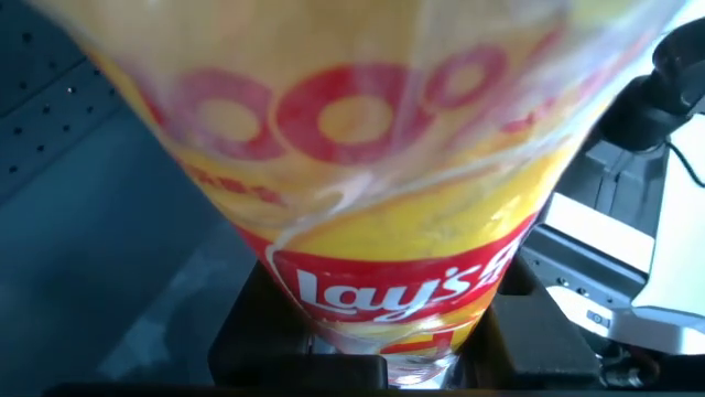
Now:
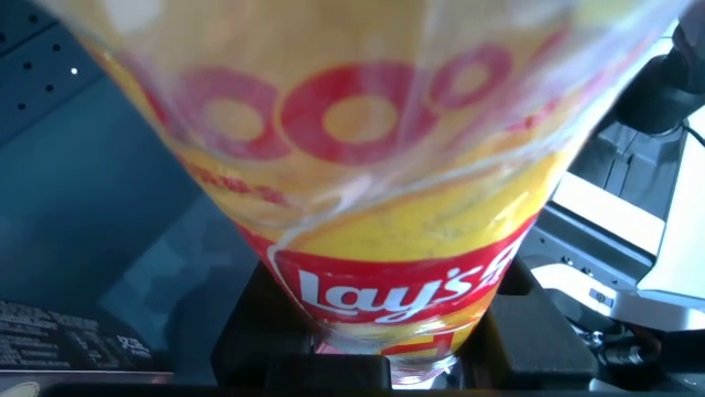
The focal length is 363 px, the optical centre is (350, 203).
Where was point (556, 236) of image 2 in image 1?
[550, 258]
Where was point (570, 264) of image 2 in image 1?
[565, 285]
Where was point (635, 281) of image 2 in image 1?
[629, 299]
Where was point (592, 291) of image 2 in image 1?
[589, 313]
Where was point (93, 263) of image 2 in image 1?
[91, 324]
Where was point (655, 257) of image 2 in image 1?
[648, 275]
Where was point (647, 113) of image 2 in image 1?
[630, 130]
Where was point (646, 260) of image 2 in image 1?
[638, 278]
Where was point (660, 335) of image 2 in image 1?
[657, 357]
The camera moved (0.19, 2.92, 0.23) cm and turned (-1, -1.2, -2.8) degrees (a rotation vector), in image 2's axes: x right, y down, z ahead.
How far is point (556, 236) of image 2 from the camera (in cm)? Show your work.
Same point in image 1: (550, 258)
Lens distortion: small
Without the rotation = (550, 258) rotated by (1, 1.2, 2.8) degrees = (557, 262)
Shift in y = 262 - 236 = 26 px
Pixels from centre = 262 - 203 = 59 px
Depth = (focal length * move down - pixels from centre * move ahead) / shift = (363 * 2.92 - 59 * 0.23) / 26 = (1059.96 - 13.57) / 26 = 1046.39 / 26 = 40.2 cm
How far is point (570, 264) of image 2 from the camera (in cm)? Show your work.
Same point in image 1: (565, 285)
Lens distortion: small
Without the rotation = (565, 285) rotated by (1, 1.2, 2.8) degrees = (570, 290)
Shift in y = 290 - 264 = 26 px
Pixels from centre = 290 - 203 = 87 px
Depth = (focal length * move down - pixels from centre * move ahead) / shift = (363 * 2.92 - 87 * 0.23) / 26 = (1059.96 - 20.01) / 26 = 1039.95 / 26 = 40.0 cm
